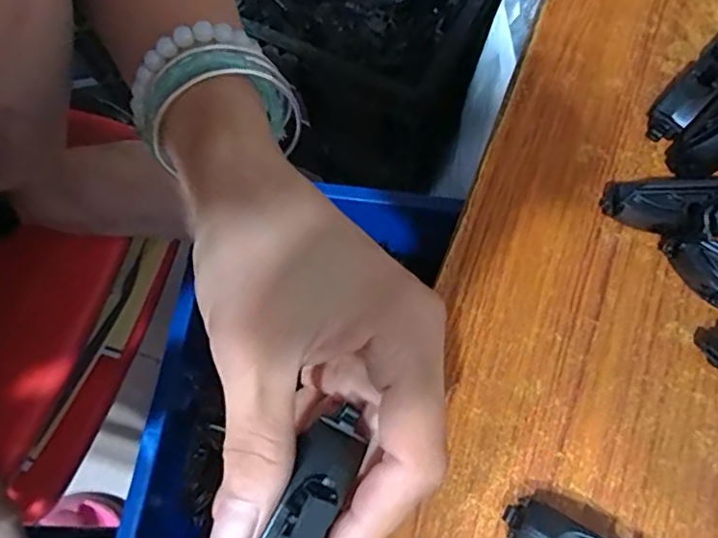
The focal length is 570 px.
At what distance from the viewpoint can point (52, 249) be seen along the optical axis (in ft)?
1.503

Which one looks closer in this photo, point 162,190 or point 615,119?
point 615,119

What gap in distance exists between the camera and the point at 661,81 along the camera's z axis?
0.849 feet

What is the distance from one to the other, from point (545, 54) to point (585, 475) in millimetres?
190

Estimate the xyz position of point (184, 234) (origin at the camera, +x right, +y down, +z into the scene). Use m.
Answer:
(-0.138, -0.027, 0.464)

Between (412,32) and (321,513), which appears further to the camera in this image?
(412,32)

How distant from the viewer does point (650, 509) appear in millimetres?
194

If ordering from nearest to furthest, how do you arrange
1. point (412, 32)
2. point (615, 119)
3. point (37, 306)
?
point (615, 119) → point (37, 306) → point (412, 32)

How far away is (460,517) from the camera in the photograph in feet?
0.645

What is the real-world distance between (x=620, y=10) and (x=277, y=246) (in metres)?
0.228

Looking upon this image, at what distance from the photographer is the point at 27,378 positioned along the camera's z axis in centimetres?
42.3

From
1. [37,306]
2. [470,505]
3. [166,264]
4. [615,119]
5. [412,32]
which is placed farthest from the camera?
[412,32]

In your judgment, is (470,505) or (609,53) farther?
(609,53)

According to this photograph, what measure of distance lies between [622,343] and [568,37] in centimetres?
15.0

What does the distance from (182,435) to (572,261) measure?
442mm

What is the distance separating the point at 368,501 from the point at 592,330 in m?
0.123

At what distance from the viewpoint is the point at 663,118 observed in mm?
245

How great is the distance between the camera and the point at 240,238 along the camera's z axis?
0.511 feet

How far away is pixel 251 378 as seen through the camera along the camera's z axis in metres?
0.145

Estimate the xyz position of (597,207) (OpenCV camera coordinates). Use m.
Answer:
(0.102, -0.026, 0.238)

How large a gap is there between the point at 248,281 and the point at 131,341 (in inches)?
17.28

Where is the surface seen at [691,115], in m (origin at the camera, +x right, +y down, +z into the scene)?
(0.145, -0.067, 0.241)

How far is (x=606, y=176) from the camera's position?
24.3cm
